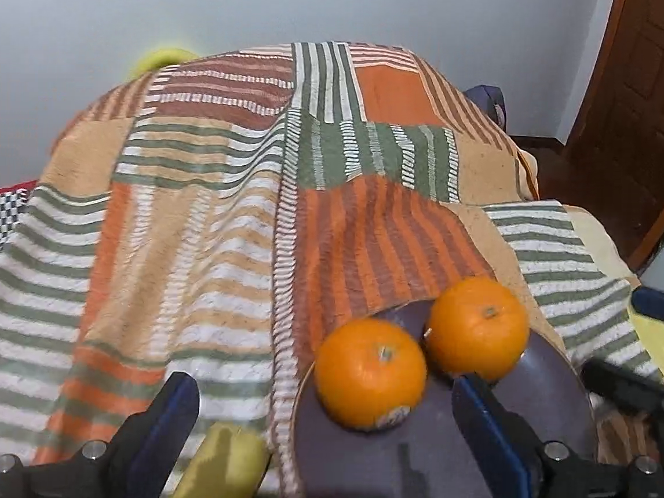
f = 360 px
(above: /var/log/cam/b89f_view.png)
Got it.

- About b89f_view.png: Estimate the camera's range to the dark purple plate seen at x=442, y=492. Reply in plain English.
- I'd estimate 17.0 cm.
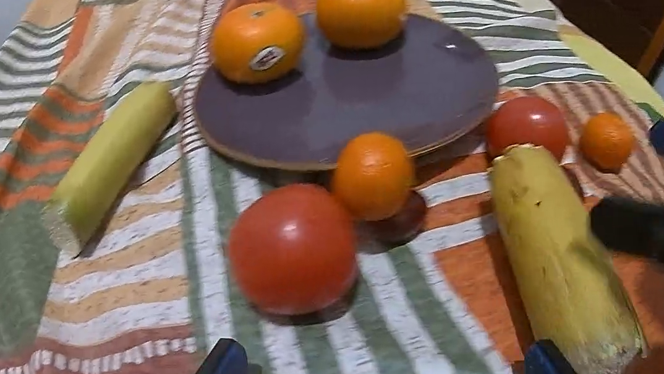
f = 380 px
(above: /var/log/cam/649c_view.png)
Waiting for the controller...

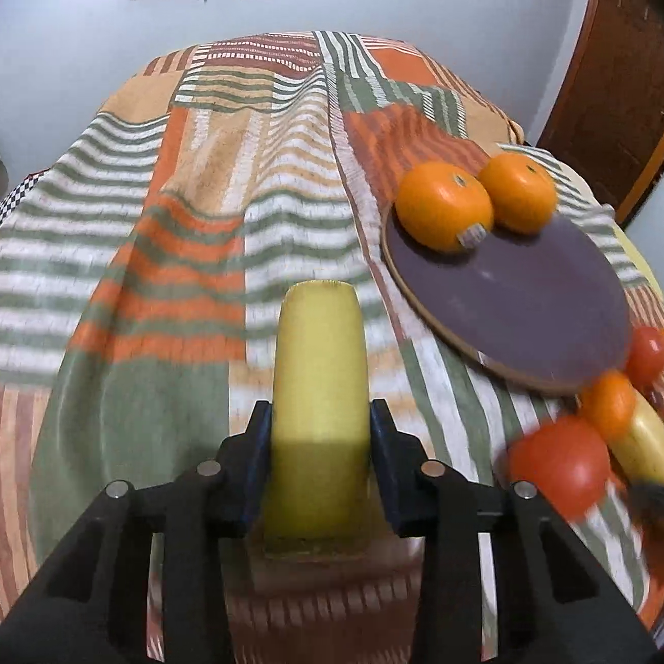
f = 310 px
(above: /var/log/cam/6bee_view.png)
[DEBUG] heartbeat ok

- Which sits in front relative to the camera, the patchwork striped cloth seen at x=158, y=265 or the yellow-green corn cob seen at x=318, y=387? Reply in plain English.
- The yellow-green corn cob, I think.
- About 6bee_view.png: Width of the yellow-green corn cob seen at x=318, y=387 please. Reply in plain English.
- Around 3.3 cm across.
